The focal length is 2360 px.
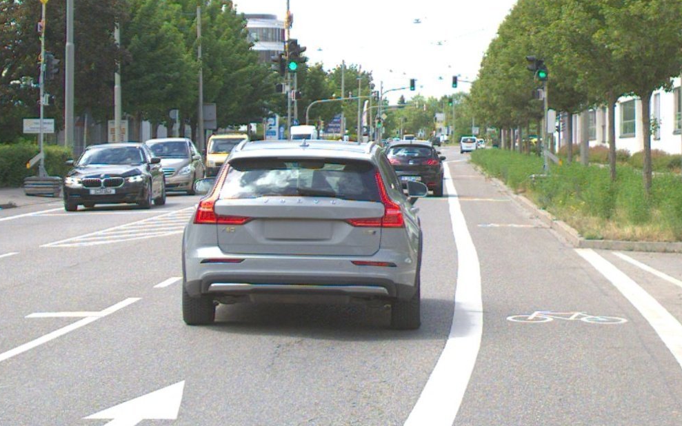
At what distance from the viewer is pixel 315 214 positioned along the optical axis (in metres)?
17.1

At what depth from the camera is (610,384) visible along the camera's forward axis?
14.3 meters

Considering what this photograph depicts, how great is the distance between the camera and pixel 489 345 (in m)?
16.9

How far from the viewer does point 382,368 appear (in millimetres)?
15248

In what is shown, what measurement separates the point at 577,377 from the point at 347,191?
303cm

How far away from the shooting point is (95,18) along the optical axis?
79.3m

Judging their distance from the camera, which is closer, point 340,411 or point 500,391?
point 340,411

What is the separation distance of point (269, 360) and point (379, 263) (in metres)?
1.84

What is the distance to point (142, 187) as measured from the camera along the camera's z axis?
167 ft

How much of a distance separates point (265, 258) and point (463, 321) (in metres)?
2.65

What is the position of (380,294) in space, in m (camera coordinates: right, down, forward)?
(0.28, 0.59, 17.11)

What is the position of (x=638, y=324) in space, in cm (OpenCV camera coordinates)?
(242, 90, 1924)

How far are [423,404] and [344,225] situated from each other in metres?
4.23

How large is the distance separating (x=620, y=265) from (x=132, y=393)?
1542 centimetres

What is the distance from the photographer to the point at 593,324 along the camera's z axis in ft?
62.7

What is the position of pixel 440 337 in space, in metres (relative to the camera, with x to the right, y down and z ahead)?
(0.74, 0.92, 17.70)

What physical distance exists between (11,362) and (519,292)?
28.5 ft

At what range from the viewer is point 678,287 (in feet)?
78.7

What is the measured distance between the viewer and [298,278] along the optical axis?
672 inches
